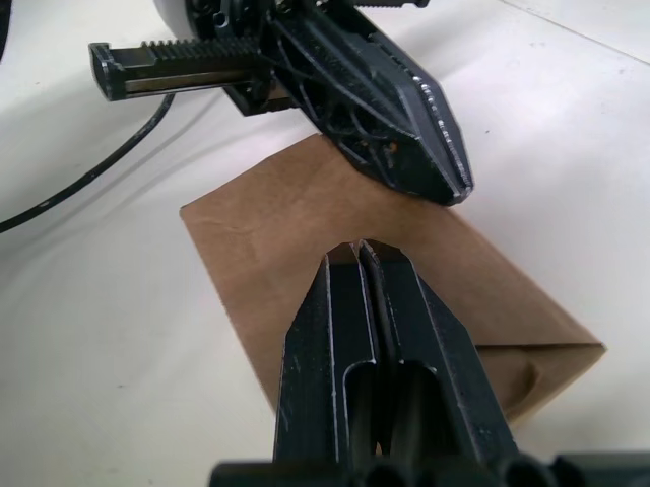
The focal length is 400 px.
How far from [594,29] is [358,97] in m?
0.173

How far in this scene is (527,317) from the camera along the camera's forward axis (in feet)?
0.291

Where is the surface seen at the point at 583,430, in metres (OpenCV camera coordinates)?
(0.066, 0.048, 0.100)

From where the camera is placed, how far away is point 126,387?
0.162 metres

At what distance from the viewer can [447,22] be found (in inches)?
9.10

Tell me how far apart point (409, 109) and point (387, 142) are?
11 millimetres

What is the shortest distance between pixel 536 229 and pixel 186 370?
5.64 inches

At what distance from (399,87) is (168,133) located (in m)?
0.187

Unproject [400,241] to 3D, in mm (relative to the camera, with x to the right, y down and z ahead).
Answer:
(21, 1, 109)

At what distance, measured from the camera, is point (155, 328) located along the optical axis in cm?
17.1

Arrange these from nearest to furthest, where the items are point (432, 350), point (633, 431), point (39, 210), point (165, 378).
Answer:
point (432, 350)
point (633, 431)
point (165, 378)
point (39, 210)

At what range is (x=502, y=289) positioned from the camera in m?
0.095

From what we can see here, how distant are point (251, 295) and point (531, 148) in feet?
0.444

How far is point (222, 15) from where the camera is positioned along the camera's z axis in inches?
5.26

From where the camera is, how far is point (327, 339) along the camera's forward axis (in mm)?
64

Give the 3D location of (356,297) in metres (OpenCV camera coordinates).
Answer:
(0.006, 0.010, 0.072)

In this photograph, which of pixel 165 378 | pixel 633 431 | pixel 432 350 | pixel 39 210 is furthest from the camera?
pixel 39 210

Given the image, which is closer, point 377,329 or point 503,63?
point 377,329

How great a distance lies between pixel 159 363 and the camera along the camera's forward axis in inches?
6.36

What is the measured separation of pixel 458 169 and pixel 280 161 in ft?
0.206

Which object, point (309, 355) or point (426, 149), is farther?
point (426, 149)

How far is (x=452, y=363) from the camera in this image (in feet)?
0.201

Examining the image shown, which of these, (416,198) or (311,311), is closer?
(311,311)
